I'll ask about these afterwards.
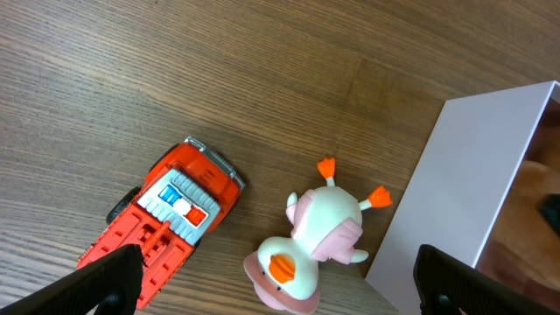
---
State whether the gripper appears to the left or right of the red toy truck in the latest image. right
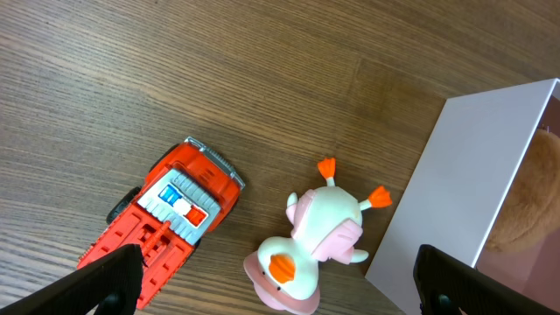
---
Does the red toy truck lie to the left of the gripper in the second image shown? yes
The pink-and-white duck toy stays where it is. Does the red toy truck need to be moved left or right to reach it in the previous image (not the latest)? right
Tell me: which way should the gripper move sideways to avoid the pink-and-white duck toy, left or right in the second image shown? left
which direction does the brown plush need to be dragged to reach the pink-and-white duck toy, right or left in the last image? left
